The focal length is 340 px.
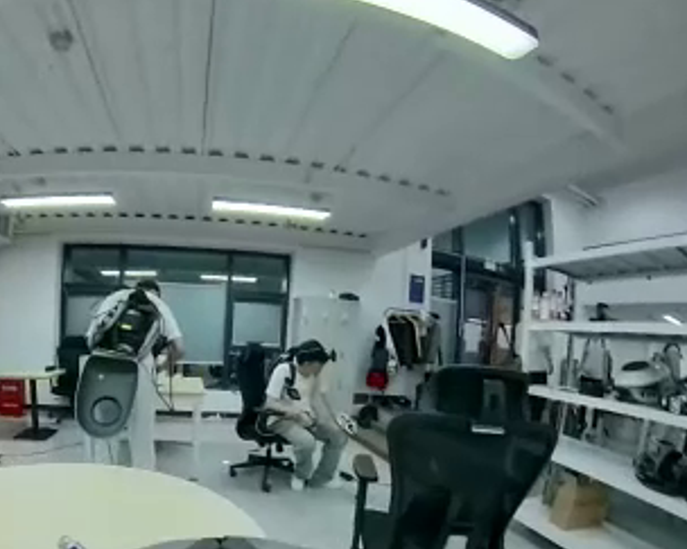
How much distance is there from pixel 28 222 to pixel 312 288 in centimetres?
453.7

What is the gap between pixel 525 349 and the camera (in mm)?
2487

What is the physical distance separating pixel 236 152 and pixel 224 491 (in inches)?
119.05

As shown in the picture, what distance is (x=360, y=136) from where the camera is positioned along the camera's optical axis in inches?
120.27

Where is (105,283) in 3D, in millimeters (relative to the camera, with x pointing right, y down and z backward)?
(-3472, -38, -4306)

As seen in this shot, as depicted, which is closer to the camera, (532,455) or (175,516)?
(175,516)

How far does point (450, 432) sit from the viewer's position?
945 millimetres

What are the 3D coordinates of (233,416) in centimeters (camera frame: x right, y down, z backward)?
(-156.8, 210.6, -460.5)

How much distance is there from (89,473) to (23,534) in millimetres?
356

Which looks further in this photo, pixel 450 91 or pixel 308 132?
pixel 308 132

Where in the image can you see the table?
(7, 525)

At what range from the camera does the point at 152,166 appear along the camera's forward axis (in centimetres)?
291.6

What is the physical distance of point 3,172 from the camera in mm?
2284

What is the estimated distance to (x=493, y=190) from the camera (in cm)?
368.5

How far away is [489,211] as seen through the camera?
385.0cm

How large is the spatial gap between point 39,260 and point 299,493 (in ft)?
15.946

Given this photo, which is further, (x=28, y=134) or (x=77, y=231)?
(x=77, y=231)

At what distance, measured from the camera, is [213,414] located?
448.6 cm
